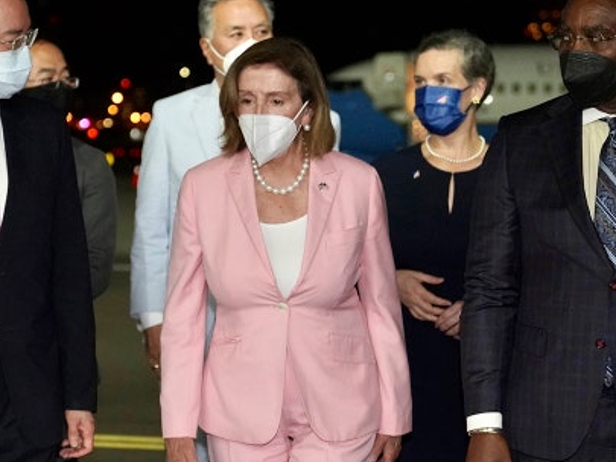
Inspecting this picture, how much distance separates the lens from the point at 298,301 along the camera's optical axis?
4.60 m

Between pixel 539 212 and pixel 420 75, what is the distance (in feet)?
5.78

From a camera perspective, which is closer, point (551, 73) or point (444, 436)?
point (444, 436)

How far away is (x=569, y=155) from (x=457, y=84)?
5.29ft

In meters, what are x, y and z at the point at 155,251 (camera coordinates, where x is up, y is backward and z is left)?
(-0.07, -6.04, 0.53)

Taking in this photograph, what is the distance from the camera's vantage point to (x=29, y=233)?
4.44 m

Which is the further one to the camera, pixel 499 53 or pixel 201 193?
pixel 499 53

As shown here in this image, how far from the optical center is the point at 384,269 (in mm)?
4753

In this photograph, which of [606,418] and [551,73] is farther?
[551,73]

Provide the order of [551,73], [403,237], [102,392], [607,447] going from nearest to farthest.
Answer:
[607,447] → [403,237] → [102,392] → [551,73]

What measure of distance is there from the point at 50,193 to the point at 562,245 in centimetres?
132

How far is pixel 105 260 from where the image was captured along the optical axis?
641cm

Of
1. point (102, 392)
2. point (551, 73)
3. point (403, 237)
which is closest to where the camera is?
point (403, 237)

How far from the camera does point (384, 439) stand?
186 inches

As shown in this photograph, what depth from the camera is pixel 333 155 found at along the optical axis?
4.79m

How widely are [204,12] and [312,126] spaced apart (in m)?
1.78

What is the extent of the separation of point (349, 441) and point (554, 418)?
58 cm

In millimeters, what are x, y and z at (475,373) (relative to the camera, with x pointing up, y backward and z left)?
(-359, -4416, -422)

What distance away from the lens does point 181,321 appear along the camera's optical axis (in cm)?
465

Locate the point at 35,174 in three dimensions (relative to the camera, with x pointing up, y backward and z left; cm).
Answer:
(15, -449, 70)

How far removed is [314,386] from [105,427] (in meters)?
5.77

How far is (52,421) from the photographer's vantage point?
4.49m

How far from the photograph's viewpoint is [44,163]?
4525 mm
